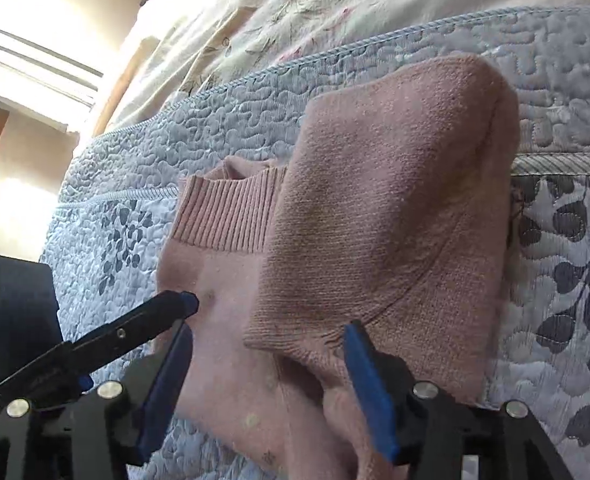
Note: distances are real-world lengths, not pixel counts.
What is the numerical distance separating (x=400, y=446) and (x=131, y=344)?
0.147 m

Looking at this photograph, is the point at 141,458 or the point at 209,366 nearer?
the point at 141,458

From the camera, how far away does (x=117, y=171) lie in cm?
57.6

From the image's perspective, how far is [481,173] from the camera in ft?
0.510

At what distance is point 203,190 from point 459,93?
285 mm

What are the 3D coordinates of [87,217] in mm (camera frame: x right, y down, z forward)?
(-425, -49, 580)

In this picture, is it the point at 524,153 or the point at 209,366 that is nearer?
the point at 524,153

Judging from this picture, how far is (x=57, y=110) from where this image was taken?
3.311ft

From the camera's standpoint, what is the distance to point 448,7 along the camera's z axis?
0.246 meters

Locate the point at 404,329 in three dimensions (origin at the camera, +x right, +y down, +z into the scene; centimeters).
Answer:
(5.9, 4.7, 16.5)

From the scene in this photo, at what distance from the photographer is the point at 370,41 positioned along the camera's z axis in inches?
11.99

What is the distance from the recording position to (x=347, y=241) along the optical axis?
0.170 m

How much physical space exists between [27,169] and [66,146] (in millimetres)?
211

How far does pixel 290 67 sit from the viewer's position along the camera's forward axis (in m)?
0.365

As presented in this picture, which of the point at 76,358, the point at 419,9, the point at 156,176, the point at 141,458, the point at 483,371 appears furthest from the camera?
the point at 156,176

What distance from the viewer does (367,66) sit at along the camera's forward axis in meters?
0.306

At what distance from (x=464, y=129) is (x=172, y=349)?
0.163m

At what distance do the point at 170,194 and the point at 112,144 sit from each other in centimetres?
31.3

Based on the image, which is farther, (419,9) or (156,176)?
(156,176)

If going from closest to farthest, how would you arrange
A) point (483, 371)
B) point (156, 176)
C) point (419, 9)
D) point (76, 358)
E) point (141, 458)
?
point (141, 458), point (76, 358), point (483, 371), point (419, 9), point (156, 176)

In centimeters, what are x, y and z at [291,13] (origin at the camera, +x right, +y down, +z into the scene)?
(0.2, -32.0, 38.7)

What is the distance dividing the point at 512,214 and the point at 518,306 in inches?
2.43

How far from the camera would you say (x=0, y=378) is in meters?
0.127
